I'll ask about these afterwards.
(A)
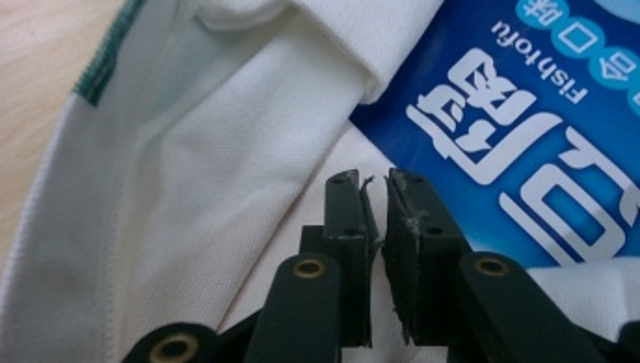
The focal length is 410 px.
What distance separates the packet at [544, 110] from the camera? 12.5 cm
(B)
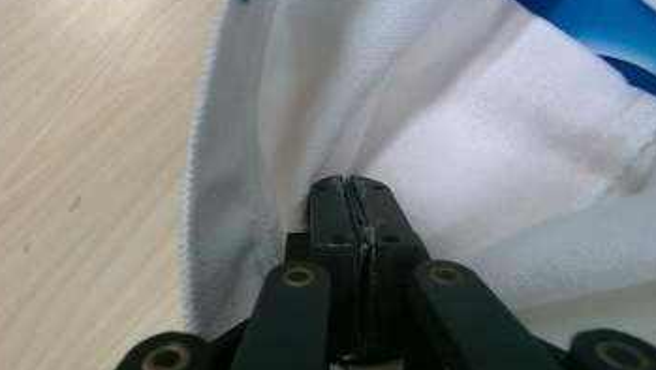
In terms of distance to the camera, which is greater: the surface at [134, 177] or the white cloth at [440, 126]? The surface at [134, 177]
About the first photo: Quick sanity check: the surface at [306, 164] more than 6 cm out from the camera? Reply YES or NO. YES
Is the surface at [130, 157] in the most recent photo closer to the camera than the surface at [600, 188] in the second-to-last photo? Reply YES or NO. NO
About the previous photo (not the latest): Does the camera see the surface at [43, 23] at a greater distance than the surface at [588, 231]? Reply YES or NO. YES
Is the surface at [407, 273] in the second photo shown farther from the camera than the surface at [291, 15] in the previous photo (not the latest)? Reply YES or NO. NO
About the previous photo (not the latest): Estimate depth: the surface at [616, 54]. 12.6 cm
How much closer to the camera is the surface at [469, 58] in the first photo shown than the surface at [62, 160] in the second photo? 8.0 cm
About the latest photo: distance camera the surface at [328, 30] 11.7 cm
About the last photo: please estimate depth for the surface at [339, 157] 12.7 cm
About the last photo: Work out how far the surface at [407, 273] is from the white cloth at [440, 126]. 6.5 cm
